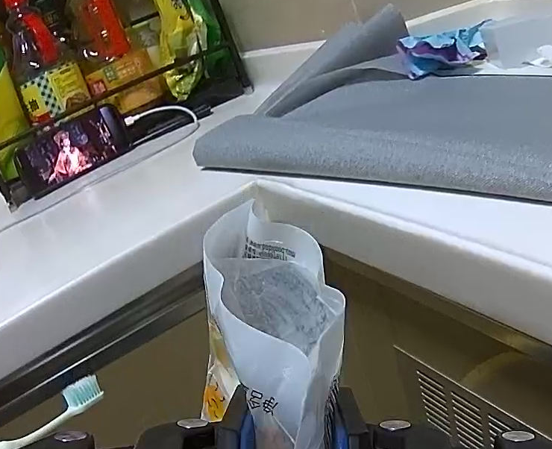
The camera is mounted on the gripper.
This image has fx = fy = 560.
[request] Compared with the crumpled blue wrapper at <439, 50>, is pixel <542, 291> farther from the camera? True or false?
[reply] False.
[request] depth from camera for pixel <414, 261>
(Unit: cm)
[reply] Around 29.7 cm.
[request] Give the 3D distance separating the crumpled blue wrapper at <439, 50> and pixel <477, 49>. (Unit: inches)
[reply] That's roughly 1.7 in.
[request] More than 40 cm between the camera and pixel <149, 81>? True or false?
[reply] True.
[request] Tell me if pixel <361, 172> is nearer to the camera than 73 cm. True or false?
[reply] True.
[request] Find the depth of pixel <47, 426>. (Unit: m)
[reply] Depth: 0.408 m.
